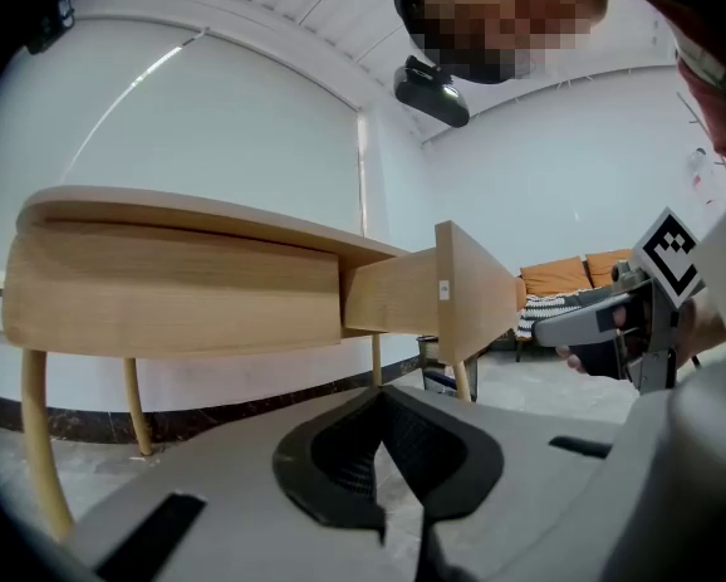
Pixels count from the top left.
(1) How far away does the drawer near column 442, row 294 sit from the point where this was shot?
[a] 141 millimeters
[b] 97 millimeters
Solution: [a] 141 millimeters
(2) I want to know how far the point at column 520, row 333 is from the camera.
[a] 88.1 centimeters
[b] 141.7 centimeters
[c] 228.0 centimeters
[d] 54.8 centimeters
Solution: [a] 88.1 centimeters
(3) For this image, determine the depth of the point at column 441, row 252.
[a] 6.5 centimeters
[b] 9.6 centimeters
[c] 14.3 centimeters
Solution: [c] 14.3 centimeters
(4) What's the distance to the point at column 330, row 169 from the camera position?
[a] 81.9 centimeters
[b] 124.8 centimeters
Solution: [b] 124.8 centimeters
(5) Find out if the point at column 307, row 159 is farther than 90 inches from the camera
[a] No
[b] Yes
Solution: [a] No
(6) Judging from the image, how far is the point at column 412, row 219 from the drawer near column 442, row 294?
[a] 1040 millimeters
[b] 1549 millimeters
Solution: [b] 1549 millimeters
